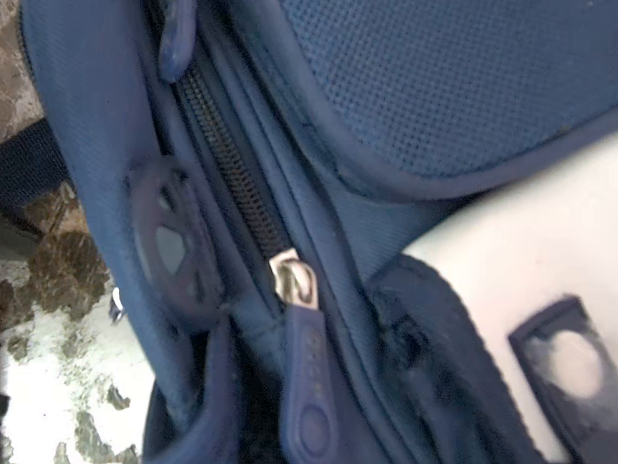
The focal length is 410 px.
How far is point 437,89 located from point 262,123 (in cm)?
4.3

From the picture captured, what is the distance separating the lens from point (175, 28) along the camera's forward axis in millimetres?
90

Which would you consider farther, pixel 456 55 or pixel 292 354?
pixel 456 55

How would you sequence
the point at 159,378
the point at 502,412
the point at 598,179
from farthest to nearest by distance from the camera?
the point at 598,179, the point at 502,412, the point at 159,378

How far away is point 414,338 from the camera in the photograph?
0.351 feet

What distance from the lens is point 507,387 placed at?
0.333 ft

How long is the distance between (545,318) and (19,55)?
0.662 ft

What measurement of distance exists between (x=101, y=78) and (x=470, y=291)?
0.10 m

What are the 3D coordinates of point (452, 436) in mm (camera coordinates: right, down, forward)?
(30, 42, 103)

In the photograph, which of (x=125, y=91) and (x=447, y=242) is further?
(x=447, y=242)

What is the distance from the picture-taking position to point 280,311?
97 mm

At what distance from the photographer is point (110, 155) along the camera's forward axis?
2.95 inches

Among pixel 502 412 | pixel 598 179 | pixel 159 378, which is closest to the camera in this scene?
pixel 159 378

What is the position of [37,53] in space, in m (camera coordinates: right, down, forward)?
(-0.059, -0.037, 0.077)

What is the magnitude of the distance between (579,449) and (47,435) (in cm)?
15.6

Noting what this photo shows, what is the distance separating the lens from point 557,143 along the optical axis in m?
0.12

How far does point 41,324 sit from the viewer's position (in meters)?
0.14

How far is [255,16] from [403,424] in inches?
3.80

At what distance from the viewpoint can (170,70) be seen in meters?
0.09

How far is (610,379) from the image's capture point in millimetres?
107

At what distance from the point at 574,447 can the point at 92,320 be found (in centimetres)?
14.2

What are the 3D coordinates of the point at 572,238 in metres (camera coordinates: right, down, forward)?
(0.062, 0.001, 0.117)

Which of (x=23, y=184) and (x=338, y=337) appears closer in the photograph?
(x=338, y=337)
